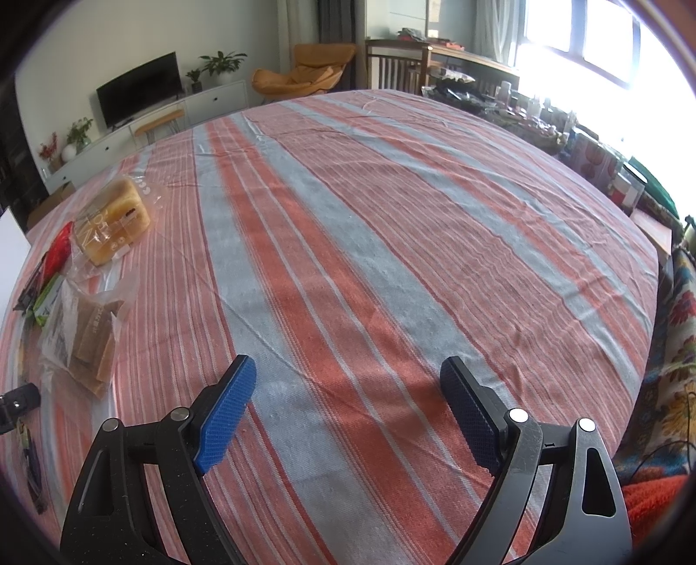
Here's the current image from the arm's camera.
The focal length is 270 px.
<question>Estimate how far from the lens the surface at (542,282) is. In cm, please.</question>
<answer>14.8 cm.</answer>
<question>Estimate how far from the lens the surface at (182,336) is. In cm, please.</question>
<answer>12.9 cm.</answer>
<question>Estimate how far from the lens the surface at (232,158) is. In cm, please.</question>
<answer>27.4 cm.</answer>
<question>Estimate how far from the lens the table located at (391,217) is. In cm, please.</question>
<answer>18.9 cm.</answer>
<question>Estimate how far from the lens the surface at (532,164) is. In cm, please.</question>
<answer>28.0 cm.</answer>
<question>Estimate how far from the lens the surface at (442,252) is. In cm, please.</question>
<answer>16.6 cm.</answer>
